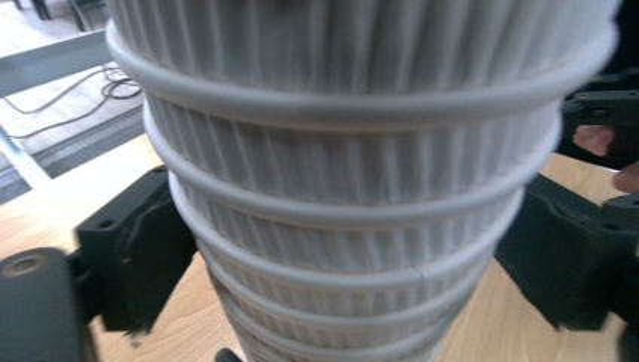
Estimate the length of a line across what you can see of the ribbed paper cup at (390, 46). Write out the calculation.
Actual size ≈ 5.1 cm
Edges: (130, 46), (582, 46)
Size in the image = 582 - 130 = 452 px
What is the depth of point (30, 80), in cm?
133.9
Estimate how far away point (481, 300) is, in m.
0.264
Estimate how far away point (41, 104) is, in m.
1.713
